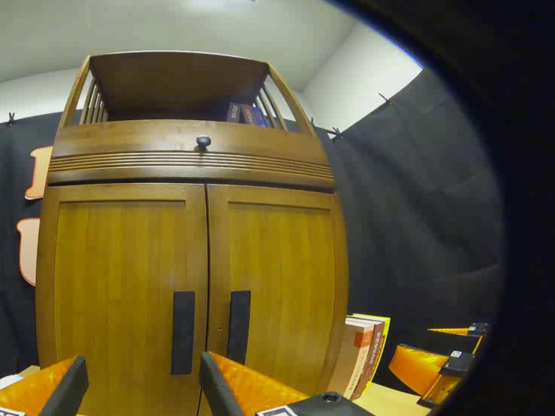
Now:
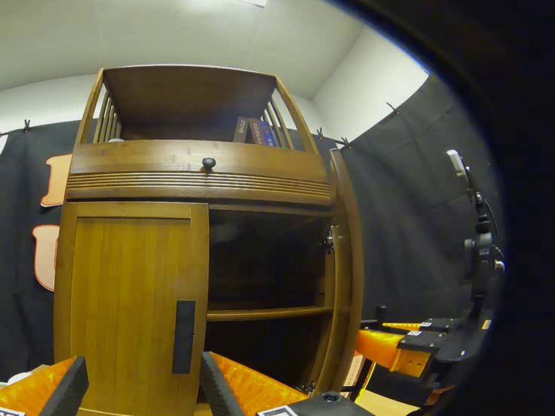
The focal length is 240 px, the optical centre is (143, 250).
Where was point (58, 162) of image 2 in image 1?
[43, 153]
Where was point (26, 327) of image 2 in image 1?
[14, 326]
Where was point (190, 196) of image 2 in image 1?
[184, 176]
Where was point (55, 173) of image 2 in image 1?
[40, 164]
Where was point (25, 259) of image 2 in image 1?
[10, 255]
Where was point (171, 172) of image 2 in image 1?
[162, 152]
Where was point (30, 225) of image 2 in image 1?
[14, 220]
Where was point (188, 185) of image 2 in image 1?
[182, 164]
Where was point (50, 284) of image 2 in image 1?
[33, 279]
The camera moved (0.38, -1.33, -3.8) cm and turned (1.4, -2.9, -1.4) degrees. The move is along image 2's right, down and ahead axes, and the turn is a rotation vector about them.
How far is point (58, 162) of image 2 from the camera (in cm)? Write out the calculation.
Match in image 1: (43, 153)
Lens distortion: too large to triangulate
Estimated depth ≈ 106.0 cm
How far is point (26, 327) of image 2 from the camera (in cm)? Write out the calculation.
Match in image 1: (14, 326)
Lens distortion: too large to triangulate
Estimated depth ≈ 102.4 cm
